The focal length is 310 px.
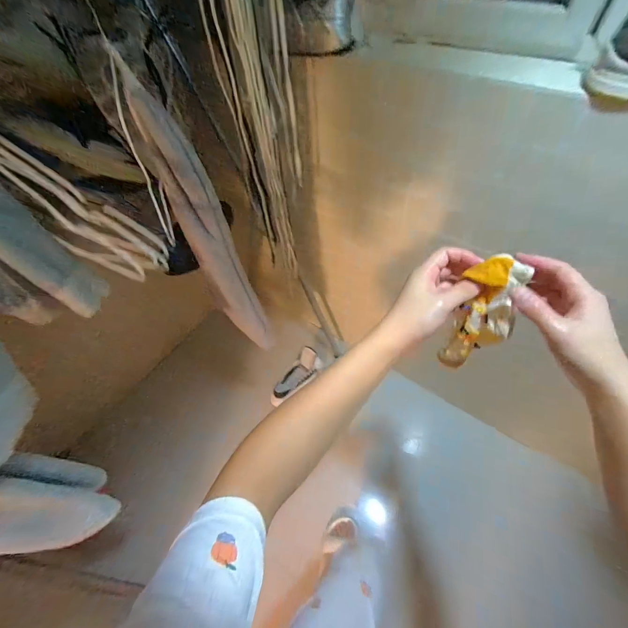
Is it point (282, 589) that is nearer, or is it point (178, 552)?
point (178, 552)

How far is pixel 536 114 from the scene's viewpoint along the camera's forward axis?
1.543 ft

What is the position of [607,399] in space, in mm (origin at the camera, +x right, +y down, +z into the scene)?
(252, 74, 265)

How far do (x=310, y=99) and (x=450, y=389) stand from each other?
3.400 ft

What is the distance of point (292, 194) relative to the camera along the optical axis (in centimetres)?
77.7

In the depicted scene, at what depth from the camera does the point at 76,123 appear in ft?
1.874

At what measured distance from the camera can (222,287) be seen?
64.0 cm

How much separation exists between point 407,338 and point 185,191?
389 millimetres

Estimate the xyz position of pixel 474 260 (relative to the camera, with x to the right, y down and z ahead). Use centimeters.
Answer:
(17.0, -5.7, 32.8)

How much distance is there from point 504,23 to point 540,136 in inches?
7.03

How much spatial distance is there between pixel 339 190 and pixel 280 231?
0.222 metres

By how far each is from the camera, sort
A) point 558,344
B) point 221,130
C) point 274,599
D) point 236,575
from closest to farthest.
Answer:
point 236,575, point 558,344, point 221,130, point 274,599

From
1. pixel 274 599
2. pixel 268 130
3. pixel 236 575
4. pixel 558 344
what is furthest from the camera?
pixel 274 599

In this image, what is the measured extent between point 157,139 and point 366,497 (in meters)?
1.243

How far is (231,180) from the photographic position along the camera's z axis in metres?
0.968

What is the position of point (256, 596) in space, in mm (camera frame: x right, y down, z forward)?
(-47, 228, 248)

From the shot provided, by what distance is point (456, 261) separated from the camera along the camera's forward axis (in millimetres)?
336

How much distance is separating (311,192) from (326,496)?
42.29 inches

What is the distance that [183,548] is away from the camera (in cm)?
24.7

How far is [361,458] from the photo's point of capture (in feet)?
3.950

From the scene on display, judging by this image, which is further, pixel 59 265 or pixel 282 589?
pixel 282 589

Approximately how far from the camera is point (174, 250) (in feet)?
2.558

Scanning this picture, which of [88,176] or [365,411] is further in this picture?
[365,411]
